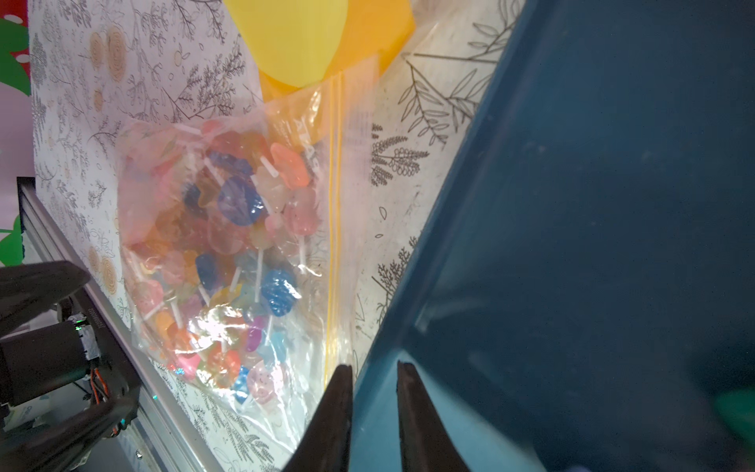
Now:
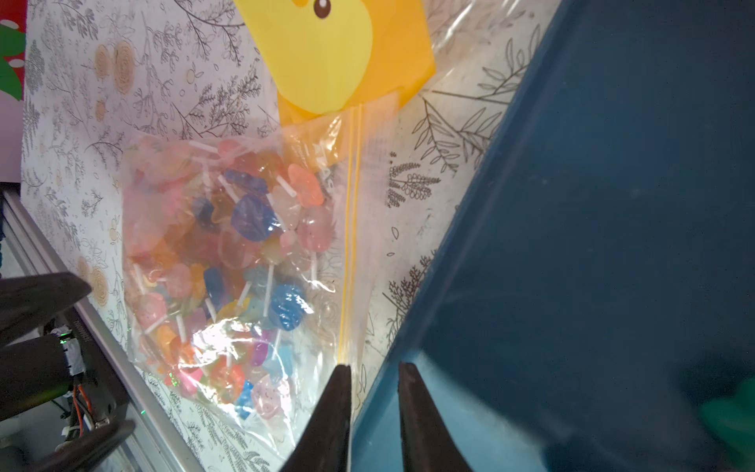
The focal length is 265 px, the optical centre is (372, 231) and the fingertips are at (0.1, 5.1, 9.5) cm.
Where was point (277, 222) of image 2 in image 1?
[260, 204]
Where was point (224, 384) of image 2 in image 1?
[219, 369]
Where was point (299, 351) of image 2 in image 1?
[292, 337]
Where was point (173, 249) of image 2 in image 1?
[165, 236]
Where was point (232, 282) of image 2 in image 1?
[224, 268]
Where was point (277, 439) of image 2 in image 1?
[274, 423]
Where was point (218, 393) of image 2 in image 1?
[214, 378]
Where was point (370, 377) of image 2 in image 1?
[360, 363]
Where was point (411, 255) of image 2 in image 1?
[400, 236]
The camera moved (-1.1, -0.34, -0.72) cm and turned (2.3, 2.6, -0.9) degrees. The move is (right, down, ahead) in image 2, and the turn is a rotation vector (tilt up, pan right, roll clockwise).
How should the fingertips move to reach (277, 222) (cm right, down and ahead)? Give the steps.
Same point in image 1: (260, 204)
Lens distortion: small
Corrected for the turn = (260, 204) rotated by (-2.3, -2.6, 0.9) degrees = (246, 212)
Disparity in x = 246 - 277 = -31 px
Pixels from centre = 246 - 372 = -126 px
Depth = (focal length * move right - pixels from centre * move ahead) / disparity = (265 * (-1.1) - (-126) * (-0.72)) / (-31) = (-291.5 - 90.72) / (-31) = -382.22 / (-31) = 12.3 cm
Right of the camera = (x - centre x) * depth / focal length = (277 - 372) * 12.3 / 265 = -4.4 cm
Down from the camera = (y - centre y) * depth / focal length = (222 - 231) * 12.3 / 265 = -0.4 cm
Offset = (right, down, depth) - fingertips = (-4.4, -0.4, 12.3) - (0.1, 5.1, 9.5) = (-4.5, -5.5, 2.8) cm
Is that point where the fingertips would close? no
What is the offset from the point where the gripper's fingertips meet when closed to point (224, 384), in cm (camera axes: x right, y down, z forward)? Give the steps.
Same point in image 1: (219, 369)
Lens distortion: small
Corrected for the turn = (219, 369) rotated by (-2.3, -2.6, 0.9) degrees = (196, 384)
Disparity in x = 196 - 224 = -28 px
Pixels from centre = 196 - 372 = -176 px
Depth = (focal length * move right - pixels from centre * move ahead) / disparity = (265 * (-1.1) - (-176) * (-0.72)) / (-28) = (-291.5 - 126.72) / (-28) = -418.22 / (-28) = 14.9 cm
Right of the camera: about -8.3 cm
Down from the camera: about 8.0 cm
Offset = (right, down, depth) - fingertips = (-8.3, 8.0, 14.9) - (0.1, 5.1, 9.5) = (-8.4, 2.9, 5.4) cm
Is that point where the fingertips would close? no
